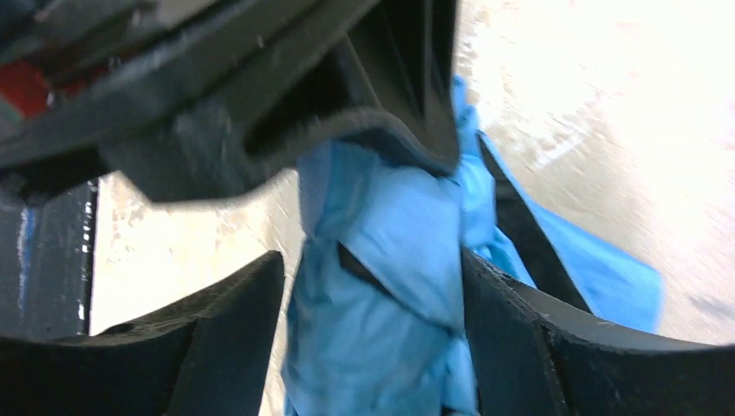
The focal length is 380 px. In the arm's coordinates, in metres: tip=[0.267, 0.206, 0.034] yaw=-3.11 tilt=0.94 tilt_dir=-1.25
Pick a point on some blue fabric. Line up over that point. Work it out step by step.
Blue fabric: pixel (379, 361)
Going straight down, the gripper lands at: (370, 279)
Error right in the picture ~ 0.014 m
Error up in the picture ~ -0.021 m
Picture right, in the arm's axes = (cos(yaw), sin(yaw)) = (cos(-3.11), sin(-3.11)) = (-1.000, -0.032)
Picture up, in the arm's axes = (-sin(yaw), cos(yaw)) = (0.032, -1.000)
Move = error right * picture right + error up * picture up = 0.014 * (-1.000, -0.032) + (-0.021) * (0.032, -1.000) = (-0.015, 0.021) m
Target = tip + move = (0.267, 0.206) + (-0.015, 0.021) = (0.252, 0.227) m
Distance to move = sqrt((-0.015)**2 + 0.021**2) = 0.026 m
Already lined up (within 0.02 m)? 0.026 >= 0.02, so no
